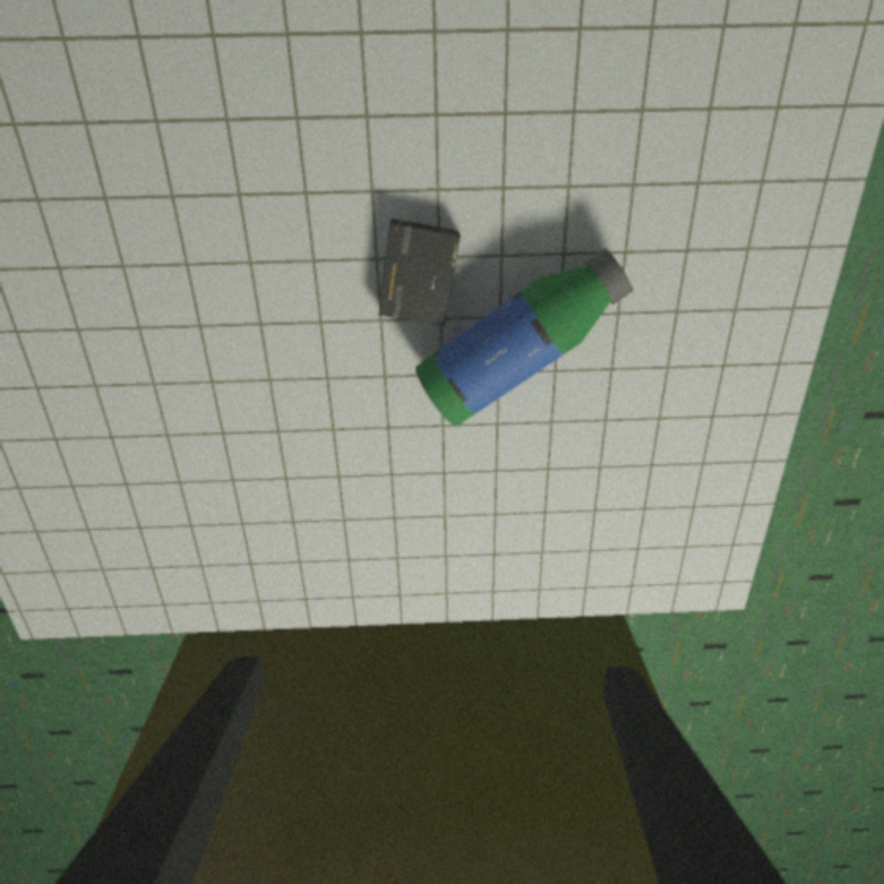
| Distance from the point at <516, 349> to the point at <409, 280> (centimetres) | 7.4 centimeters |
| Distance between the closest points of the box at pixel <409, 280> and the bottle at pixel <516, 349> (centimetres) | 0.9 centimeters |
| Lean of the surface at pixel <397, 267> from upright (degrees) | 90 deg |
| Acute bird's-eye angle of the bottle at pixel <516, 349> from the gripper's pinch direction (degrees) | 38 deg |
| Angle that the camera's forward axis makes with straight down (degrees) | 28 deg |
